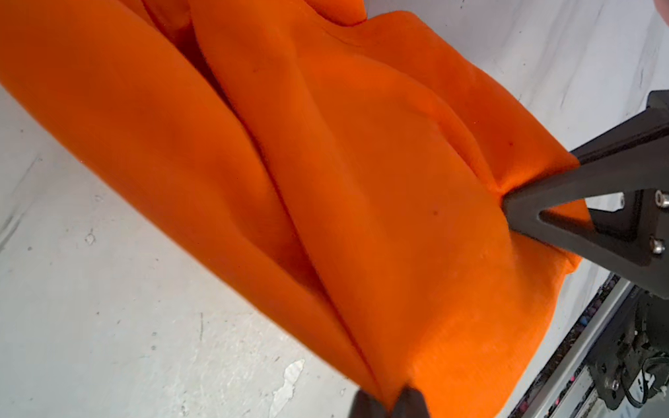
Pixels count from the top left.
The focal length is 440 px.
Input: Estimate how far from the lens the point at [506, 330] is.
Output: 0.144 m.
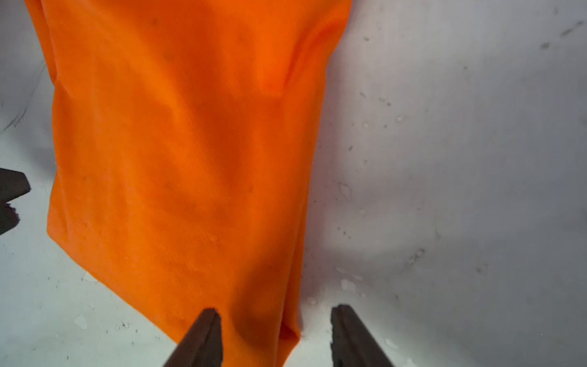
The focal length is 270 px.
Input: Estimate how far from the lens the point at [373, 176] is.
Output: 0.107 m.
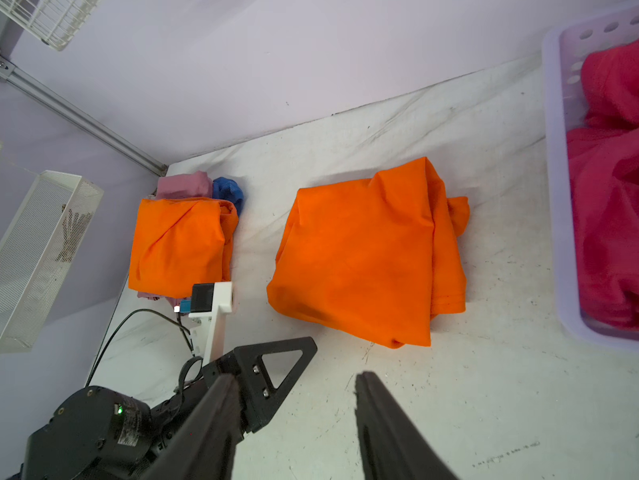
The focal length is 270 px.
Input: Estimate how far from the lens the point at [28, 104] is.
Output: 0.528 m.
